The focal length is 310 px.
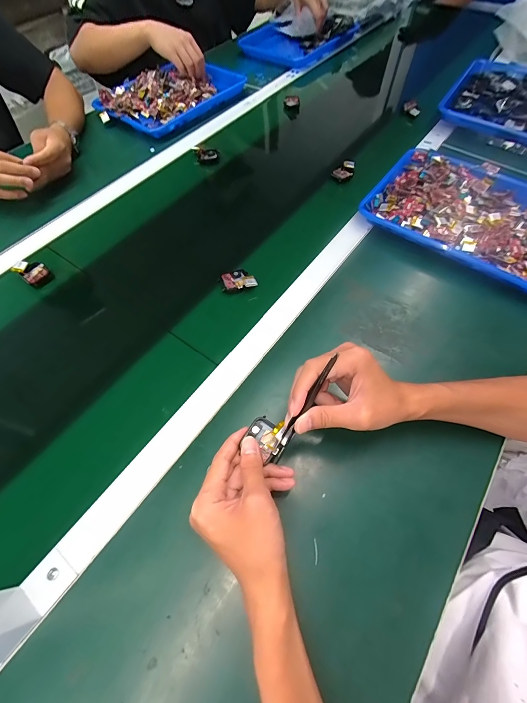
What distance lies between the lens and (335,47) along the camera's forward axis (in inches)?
36.20

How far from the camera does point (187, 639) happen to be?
0.285 metres

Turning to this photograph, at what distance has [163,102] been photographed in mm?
723

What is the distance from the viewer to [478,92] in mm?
727

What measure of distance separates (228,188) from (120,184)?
850 millimetres

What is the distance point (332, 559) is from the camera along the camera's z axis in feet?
1.030

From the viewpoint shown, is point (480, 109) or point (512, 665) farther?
point (480, 109)

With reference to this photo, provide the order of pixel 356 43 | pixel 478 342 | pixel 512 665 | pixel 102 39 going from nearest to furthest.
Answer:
pixel 512 665 → pixel 478 342 → pixel 102 39 → pixel 356 43

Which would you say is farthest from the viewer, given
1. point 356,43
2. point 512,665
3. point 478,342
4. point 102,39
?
point 356,43

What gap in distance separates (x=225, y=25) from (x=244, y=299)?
116.8 centimetres

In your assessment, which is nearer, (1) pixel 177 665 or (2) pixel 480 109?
(1) pixel 177 665

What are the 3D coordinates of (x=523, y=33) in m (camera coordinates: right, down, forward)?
(0.675, -0.823, 0.806)

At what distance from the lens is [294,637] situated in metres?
0.243

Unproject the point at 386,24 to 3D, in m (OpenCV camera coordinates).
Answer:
(0.414, -1.106, 1.051)

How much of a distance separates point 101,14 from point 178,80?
0.252m

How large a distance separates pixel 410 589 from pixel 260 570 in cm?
15.6

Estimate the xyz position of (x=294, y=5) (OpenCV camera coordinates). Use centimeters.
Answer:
(9.2, -101.9, 91.6)

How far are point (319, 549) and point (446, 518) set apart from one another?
0.135 meters

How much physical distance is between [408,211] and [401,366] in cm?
28.1

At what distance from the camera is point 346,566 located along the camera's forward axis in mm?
311

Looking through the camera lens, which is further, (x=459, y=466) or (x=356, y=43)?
(x=356, y=43)

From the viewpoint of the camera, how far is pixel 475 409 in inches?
13.05

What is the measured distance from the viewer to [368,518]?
0.328 metres
